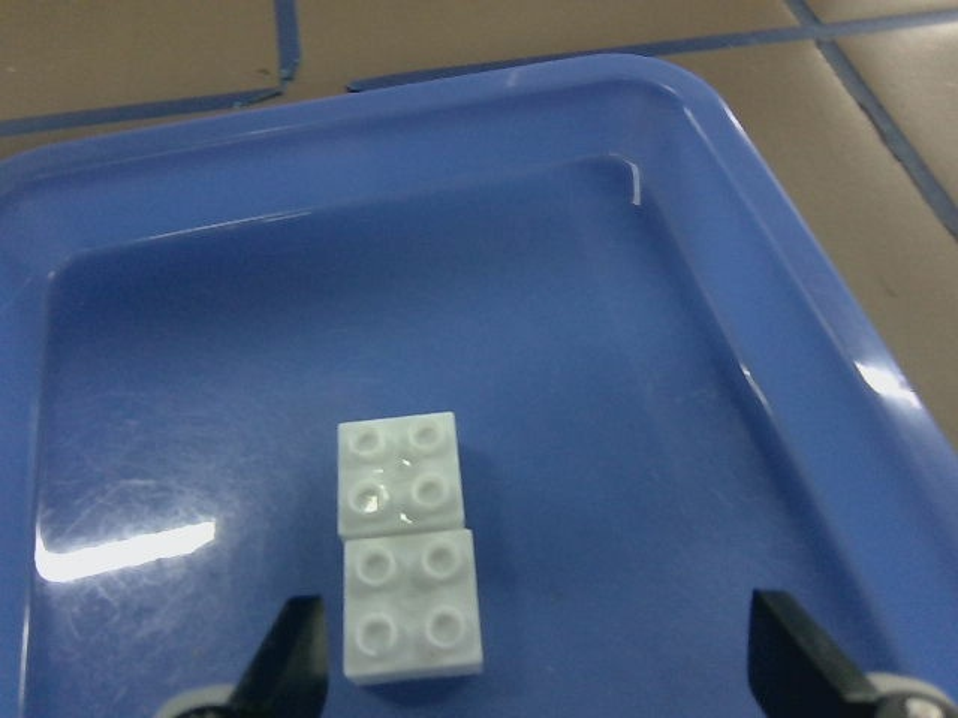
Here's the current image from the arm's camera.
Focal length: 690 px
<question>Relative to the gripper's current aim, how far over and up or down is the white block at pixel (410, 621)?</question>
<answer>Left by 29 millimetres, down by 3 millimetres</answer>
